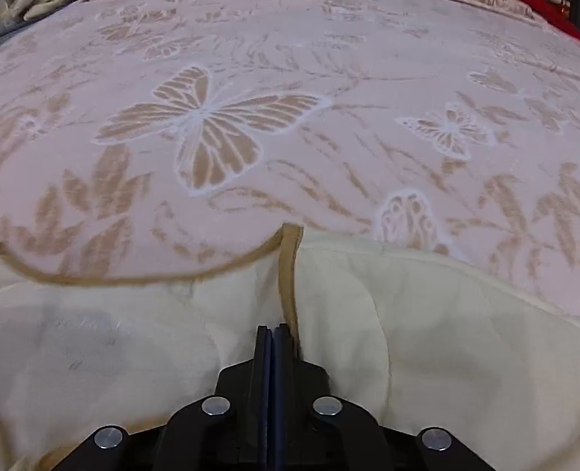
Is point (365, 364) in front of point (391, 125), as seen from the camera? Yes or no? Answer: Yes
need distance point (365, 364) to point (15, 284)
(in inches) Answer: 6.4 inches
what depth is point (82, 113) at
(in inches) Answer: 9.2 inches
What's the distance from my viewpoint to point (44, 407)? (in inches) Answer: 3.7 inches
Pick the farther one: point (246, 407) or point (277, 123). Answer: Point (277, 123)
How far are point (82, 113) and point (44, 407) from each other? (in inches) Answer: 9.0 inches
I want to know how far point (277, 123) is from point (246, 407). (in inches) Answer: 6.9 inches
